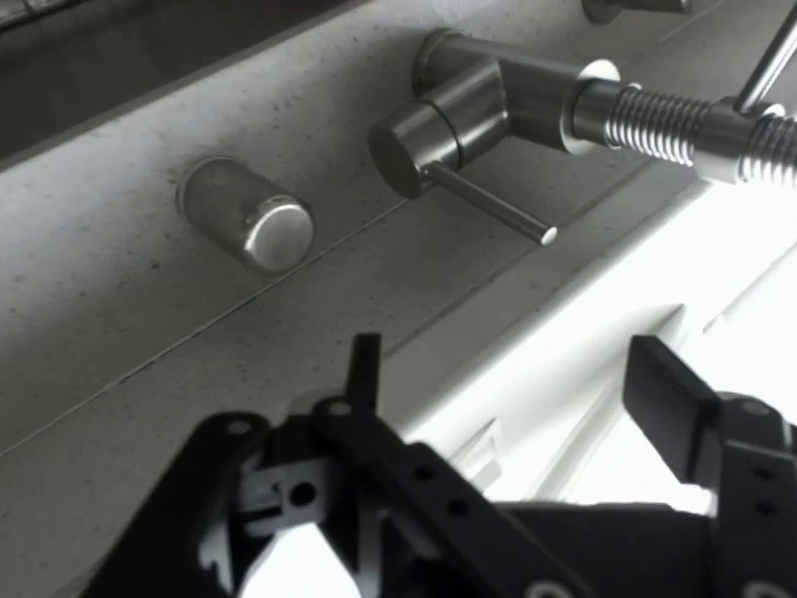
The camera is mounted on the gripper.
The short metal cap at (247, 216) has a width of 0.040m.
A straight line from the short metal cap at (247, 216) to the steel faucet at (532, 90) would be 0.159m long.
